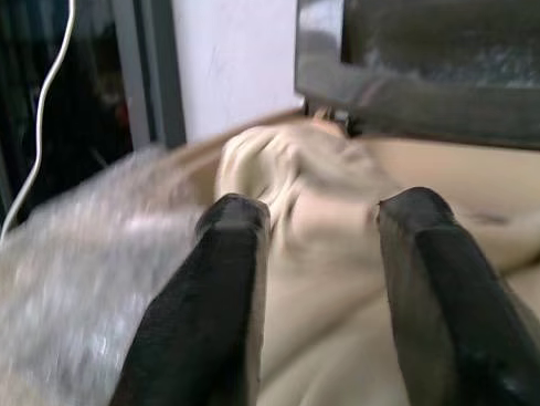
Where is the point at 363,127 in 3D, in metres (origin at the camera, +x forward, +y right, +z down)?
(0.431, 0.093, -0.074)

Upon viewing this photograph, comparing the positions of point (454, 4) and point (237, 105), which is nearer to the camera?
point (454, 4)

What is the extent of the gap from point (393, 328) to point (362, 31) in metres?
0.372

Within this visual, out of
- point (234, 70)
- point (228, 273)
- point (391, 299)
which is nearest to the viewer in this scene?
point (228, 273)

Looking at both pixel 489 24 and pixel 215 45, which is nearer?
pixel 489 24

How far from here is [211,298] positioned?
0.063 metres

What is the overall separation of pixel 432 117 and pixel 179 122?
1.769 ft

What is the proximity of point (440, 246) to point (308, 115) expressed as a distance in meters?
0.394

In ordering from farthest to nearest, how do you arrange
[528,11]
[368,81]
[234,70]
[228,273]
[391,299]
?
[234,70] → [368,81] → [528,11] → [391,299] → [228,273]

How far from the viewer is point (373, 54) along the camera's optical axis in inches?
15.92

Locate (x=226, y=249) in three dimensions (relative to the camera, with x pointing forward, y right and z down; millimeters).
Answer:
(71, -7, 7)

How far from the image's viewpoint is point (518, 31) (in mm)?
337

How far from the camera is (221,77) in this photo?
0.744 metres

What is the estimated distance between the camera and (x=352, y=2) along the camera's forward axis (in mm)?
404

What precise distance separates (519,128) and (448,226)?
32.6 cm

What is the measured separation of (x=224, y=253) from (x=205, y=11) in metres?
0.730

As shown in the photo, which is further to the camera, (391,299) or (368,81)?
(368,81)

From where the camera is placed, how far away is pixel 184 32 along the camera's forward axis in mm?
759

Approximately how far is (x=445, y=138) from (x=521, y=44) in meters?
0.095

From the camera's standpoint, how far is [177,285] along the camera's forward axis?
0.066 m

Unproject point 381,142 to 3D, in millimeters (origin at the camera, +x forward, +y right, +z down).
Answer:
(424, 108, -59)

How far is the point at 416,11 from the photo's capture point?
377 millimetres

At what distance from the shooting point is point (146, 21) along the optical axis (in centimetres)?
74.4
